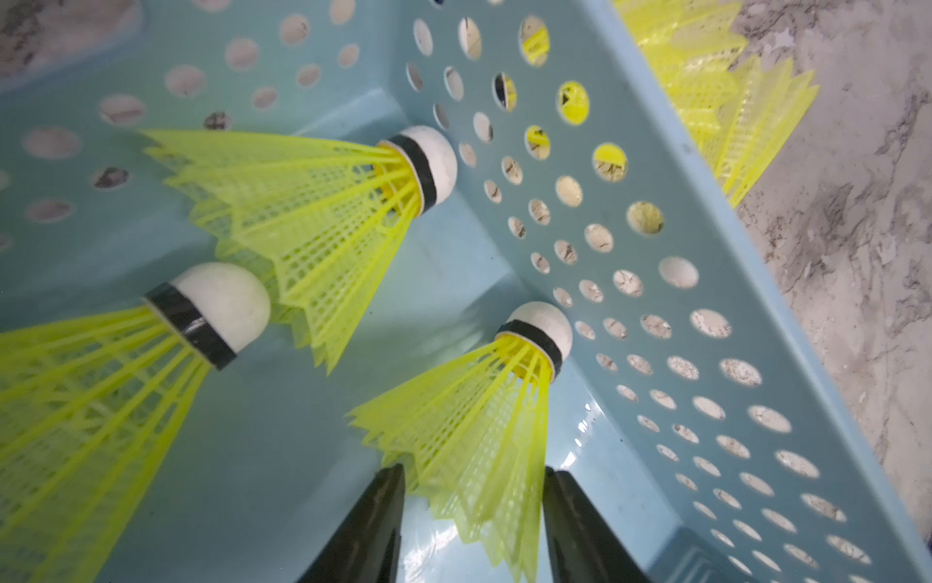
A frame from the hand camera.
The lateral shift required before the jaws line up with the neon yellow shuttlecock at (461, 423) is 0.1 inches left.
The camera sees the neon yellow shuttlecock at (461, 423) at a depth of 4.0 inches.
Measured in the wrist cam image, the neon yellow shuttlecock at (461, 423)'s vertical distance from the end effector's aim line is 0.4 inches up.
